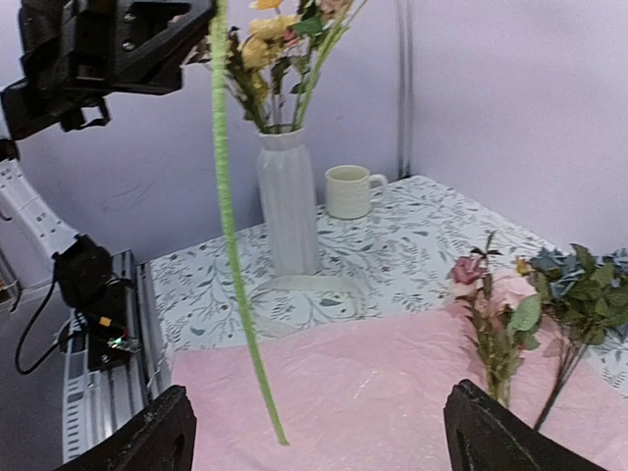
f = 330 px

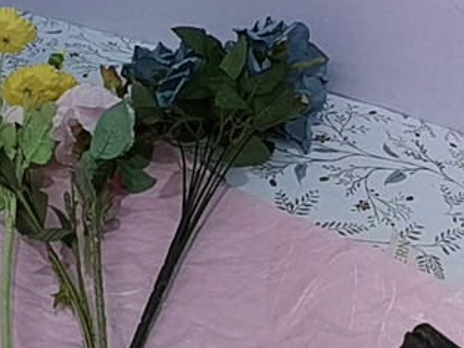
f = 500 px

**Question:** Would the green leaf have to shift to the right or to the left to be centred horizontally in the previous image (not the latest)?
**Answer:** left

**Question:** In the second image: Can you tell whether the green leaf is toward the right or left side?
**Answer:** left

